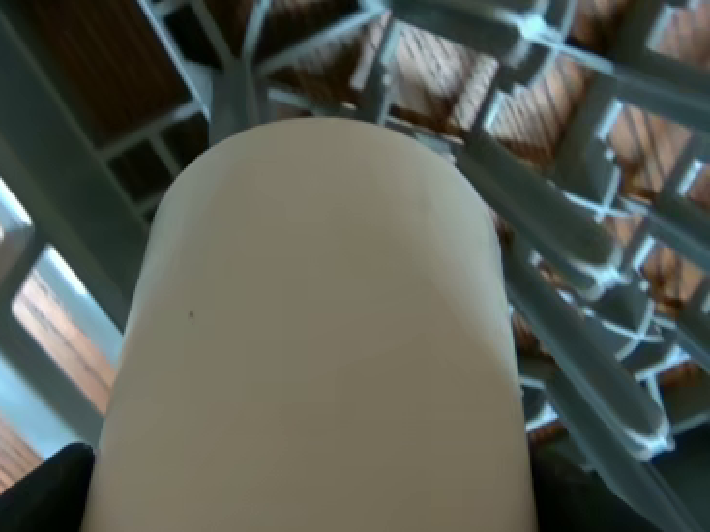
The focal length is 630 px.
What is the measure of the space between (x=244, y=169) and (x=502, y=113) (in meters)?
0.133

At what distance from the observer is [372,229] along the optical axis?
0.088m

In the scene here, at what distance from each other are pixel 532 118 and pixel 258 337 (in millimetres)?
159

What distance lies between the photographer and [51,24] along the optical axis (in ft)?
0.548

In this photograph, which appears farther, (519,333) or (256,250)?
(519,333)

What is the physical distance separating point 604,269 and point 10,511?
0.456ft

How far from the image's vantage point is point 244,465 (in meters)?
0.069

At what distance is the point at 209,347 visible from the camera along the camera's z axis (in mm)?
78

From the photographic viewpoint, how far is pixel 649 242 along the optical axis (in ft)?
0.759

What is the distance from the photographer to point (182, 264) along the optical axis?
0.291 ft

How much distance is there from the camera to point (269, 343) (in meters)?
0.077

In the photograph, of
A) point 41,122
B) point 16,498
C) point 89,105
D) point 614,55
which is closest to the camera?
point 16,498

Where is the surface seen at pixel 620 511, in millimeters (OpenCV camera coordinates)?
(31, 29, 76)

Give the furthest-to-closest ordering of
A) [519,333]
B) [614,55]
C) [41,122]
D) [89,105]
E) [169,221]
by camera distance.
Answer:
[519,333], [614,55], [89,105], [41,122], [169,221]

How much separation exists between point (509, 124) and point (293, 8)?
0.080m

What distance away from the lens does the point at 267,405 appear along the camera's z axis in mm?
72

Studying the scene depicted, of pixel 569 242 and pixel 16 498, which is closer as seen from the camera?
pixel 16 498

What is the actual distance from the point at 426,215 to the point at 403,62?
0.112 metres

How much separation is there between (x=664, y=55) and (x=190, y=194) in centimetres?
15.7

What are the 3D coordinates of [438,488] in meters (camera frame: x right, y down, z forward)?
(0.009, 0.025, 0.072)

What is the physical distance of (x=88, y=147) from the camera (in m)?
0.177

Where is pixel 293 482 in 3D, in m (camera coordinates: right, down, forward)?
(-0.007, 0.023, 0.068)

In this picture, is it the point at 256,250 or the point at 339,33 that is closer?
the point at 256,250
